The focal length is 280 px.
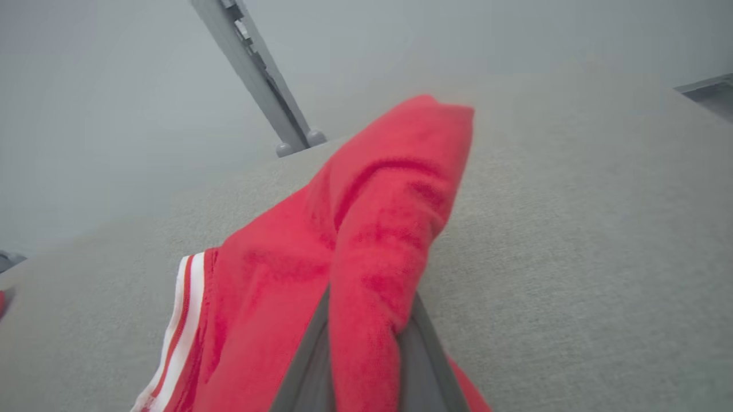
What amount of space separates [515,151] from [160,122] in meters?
0.660

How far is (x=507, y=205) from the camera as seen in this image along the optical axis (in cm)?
19.8

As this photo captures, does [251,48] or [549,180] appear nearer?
[549,180]

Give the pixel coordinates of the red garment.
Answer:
(372, 229)

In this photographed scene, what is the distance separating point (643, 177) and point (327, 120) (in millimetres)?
541

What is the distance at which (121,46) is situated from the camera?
0.470 m

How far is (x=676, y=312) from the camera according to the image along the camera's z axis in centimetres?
12.9

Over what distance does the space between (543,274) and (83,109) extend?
0.798 metres

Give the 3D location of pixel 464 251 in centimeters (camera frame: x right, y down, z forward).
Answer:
(6.5, 3.0, 18.3)

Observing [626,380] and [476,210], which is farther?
[476,210]

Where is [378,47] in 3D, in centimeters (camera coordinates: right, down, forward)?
(2.6, -29.2, 51.5)

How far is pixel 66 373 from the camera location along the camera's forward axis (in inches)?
8.39

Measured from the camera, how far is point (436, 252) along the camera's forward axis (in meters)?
0.188

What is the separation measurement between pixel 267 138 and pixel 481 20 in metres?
0.482

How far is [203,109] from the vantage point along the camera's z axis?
566 mm

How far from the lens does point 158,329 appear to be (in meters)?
0.213

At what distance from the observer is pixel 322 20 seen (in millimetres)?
479

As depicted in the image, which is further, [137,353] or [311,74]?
[311,74]
